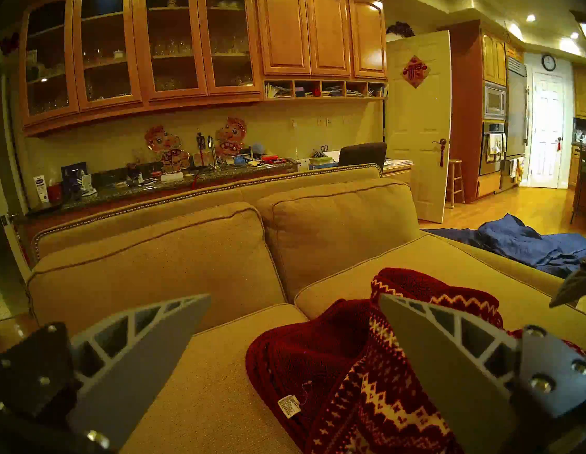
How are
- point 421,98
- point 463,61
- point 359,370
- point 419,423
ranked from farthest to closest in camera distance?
point 463,61, point 421,98, point 359,370, point 419,423

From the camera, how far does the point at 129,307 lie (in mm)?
549

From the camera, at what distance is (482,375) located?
53 millimetres

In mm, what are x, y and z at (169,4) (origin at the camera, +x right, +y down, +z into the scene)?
(-854, -1540, 1443)

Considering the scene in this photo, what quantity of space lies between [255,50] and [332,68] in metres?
0.704

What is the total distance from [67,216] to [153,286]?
1.100 metres

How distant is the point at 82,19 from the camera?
1185 millimetres

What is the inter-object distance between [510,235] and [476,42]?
241.1 cm

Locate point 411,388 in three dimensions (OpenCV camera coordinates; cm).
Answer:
(12.6, 17.1, 24.4)

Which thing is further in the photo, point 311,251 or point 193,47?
point 193,47

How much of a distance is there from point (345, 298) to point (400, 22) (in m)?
3.429

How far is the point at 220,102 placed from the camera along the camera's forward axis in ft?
5.848

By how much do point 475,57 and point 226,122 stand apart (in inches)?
122.29

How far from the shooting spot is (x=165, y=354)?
0.080 m

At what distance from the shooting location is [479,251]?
85.2 cm

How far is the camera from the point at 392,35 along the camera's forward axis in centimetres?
255.6

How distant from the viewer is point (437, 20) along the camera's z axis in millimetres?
2616

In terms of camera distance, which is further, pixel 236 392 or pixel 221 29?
pixel 221 29

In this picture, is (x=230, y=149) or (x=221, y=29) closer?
(x=221, y=29)

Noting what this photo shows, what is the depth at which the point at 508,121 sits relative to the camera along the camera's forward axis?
10.353ft

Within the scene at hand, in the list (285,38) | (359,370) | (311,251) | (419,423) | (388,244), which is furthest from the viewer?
(285,38)

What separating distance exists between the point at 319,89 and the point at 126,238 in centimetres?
200.5

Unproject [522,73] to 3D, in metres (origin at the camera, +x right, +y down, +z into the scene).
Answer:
(3.616, -2.439, 3.111)
